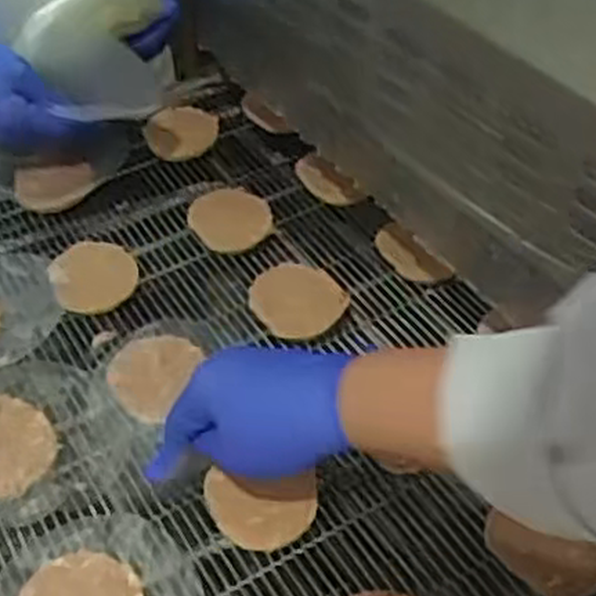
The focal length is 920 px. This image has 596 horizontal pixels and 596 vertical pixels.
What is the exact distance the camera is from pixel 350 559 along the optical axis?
54.5 centimetres

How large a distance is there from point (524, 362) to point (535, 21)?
234 mm

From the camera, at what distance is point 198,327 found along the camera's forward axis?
66.5 centimetres

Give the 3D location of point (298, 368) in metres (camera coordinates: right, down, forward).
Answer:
(0.000, 0.038, 0.495)

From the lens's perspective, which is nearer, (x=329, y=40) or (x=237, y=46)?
(x=329, y=40)

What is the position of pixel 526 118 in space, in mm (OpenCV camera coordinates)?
(133, -105, 537)

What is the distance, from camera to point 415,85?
606 millimetres

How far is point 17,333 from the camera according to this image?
65.6 centimetres

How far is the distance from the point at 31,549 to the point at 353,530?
0.191 m

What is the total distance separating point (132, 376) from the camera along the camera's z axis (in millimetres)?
625

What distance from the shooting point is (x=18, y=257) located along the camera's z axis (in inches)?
28.40

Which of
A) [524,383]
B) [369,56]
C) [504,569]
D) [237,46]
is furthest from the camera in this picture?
[237,46]

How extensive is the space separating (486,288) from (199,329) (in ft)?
0.671

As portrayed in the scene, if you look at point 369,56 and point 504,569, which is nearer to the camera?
point 504,569

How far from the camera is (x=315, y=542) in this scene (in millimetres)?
548

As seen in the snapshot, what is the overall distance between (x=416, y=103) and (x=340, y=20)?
82 millimetres

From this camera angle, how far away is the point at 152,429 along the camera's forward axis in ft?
1.972

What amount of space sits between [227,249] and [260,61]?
0.168 meters

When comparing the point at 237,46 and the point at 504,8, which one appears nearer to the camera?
the point at 504,8

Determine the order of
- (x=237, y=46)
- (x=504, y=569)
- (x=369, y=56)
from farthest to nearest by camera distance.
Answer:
(x=237, y=46)
(x=369, y=56)
(x=504, y=569)

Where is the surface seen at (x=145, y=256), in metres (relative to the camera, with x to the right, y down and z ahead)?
(-0.119, -0.032, 0.720)

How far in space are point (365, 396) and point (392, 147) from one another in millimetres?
254

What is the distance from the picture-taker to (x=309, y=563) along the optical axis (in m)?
0.541
